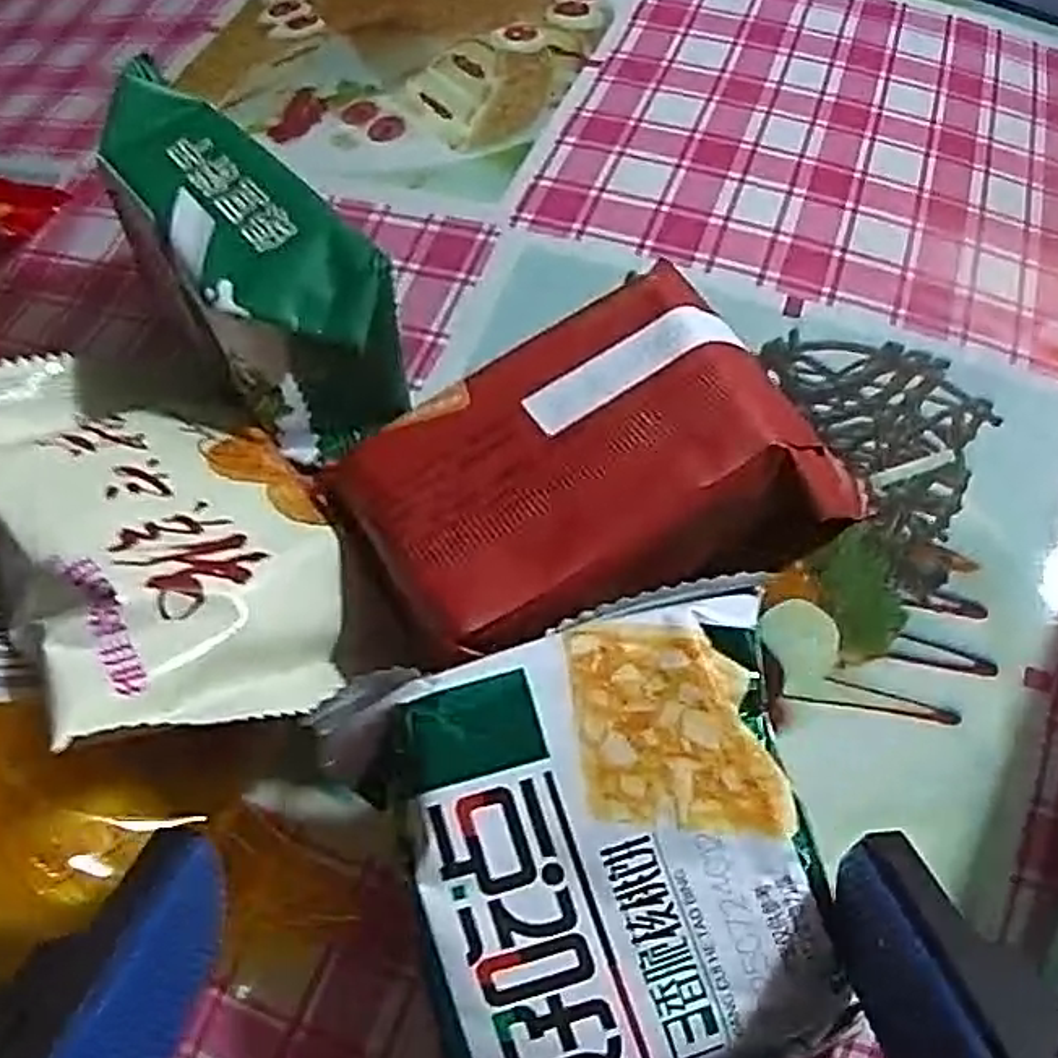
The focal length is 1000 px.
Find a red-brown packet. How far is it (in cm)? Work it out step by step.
Pixel: (623, 456)
Endpoints: (404, 605), (771, 383)
Size in pixels = sqrt((771 - 404)^2 + (605 - 383)^2) = 429 px
True size: about 6.6 cm
Depth = focal length * true size / size in pixels = 1000 * 6.6 / 429 = 15.4 cm
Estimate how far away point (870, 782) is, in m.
0.145
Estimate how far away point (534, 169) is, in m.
0.209
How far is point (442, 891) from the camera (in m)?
0.115
